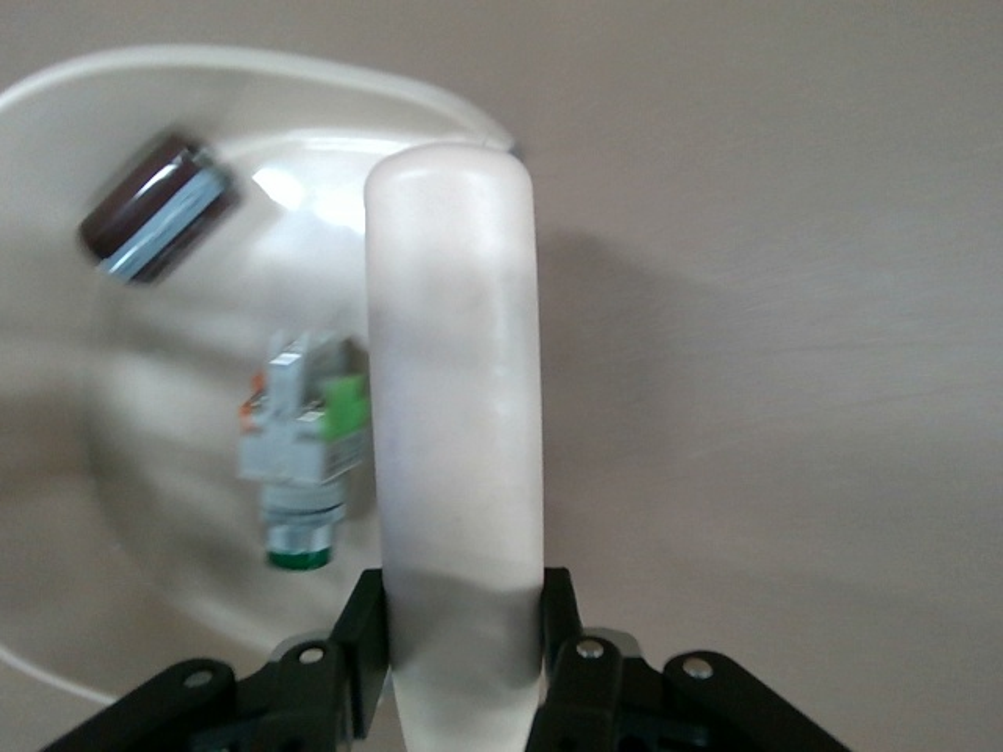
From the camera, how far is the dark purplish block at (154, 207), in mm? 217 mm
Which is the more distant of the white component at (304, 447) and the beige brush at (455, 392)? the white component
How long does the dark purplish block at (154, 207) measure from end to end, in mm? 59 mm
